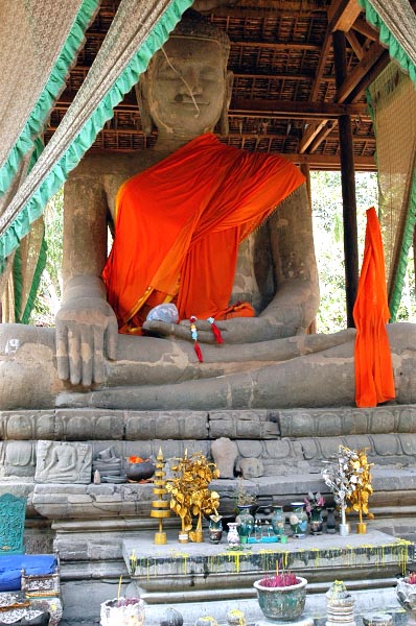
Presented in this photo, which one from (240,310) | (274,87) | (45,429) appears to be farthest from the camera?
(274,87)

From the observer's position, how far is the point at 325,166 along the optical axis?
911 cm

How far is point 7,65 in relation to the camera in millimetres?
4359

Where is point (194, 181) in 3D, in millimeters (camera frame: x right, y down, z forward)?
(-98, -996, 6477)

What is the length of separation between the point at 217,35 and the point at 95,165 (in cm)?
137

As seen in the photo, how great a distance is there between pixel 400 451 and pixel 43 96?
2964 millimetres

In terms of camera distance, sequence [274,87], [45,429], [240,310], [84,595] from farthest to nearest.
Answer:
1. [274,87]
2. [240,310]
3. [45,429]
4. [84,595]

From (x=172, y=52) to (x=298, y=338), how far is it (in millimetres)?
2406

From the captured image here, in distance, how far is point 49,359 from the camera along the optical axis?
17.4ft

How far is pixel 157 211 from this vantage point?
20.7 feet

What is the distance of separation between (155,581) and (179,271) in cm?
306

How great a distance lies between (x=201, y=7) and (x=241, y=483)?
4038 millimetres

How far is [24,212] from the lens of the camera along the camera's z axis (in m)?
4.24

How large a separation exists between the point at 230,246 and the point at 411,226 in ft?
5.22

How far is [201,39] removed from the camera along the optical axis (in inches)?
258

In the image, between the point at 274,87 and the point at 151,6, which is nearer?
the point at 151,6

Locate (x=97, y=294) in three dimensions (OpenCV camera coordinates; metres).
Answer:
(-0.76, -0.13, 5.93)

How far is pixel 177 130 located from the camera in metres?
6.74

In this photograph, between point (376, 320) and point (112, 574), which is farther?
point (376, 320)

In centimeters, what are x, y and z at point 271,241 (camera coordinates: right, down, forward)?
(50, -57, 682)

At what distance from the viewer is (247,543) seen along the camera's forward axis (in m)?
3.98

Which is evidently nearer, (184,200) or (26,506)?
(26,506)

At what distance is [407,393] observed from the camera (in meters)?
5.60
